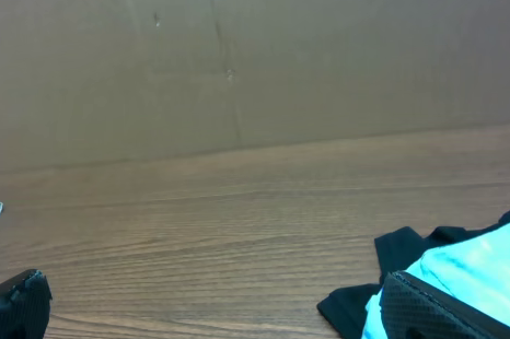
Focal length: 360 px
How much farther forward along the gripper's axis is the T-shirt at [480, 276] than the fingertips?
[1] 20.2 centimeters [2] 10.0 centimeters [3] 14.2 centimeters
-> 3
Give the horizontal offset in the image from the fingertips to the T-shirt at [480, 276].
[1] right 20.8 centimeters [2] left 20.8 centimeters
-> 1
